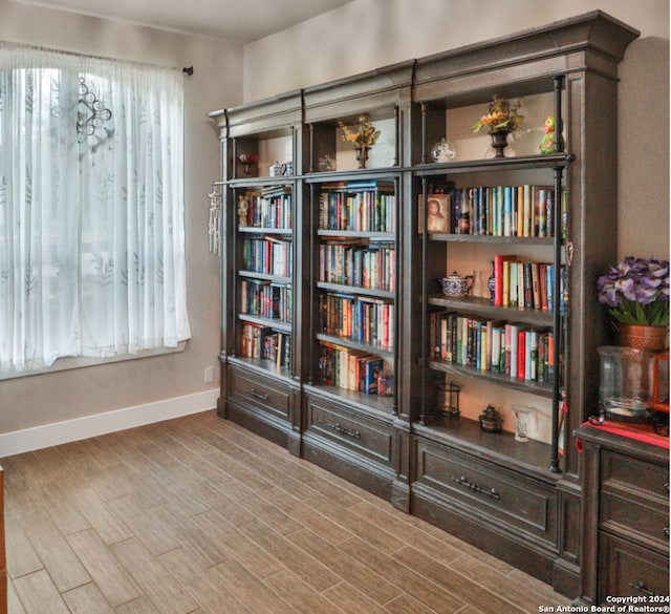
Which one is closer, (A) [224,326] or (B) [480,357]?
(B) [480,357]

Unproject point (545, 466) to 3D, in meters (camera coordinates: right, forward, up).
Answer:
(0.88, 2.54, -0.66)

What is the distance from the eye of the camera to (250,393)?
4.29 m

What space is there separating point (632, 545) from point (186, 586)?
1696 millimetres

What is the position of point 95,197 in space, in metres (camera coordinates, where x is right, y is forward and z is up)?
(-1.57, 4.00, 0.71)

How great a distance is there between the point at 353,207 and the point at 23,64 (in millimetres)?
2172

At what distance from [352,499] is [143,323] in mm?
1991

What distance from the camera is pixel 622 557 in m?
2.15

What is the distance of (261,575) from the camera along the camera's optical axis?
99.7 inches

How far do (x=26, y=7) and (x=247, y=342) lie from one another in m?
2.55

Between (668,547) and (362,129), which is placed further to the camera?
(362,129)

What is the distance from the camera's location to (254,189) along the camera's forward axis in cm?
441

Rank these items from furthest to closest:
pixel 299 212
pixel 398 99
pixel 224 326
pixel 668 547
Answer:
pixel 224 326 → pixel 299 212 → pixel 398 99 → pixel 668 547

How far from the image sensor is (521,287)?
9.02 feet

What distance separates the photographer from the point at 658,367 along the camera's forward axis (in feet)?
7.43

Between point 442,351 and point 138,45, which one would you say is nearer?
point 442,351

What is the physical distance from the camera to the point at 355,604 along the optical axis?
92.3 inches

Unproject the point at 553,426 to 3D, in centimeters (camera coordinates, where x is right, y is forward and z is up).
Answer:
(88, 248, -49)

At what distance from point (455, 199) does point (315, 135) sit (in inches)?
44.3

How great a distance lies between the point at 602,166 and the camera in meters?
2.42

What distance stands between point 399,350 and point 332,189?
1.13 metres

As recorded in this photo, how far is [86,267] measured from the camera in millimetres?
3994

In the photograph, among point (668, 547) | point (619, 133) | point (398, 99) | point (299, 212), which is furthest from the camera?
point (299, 212)
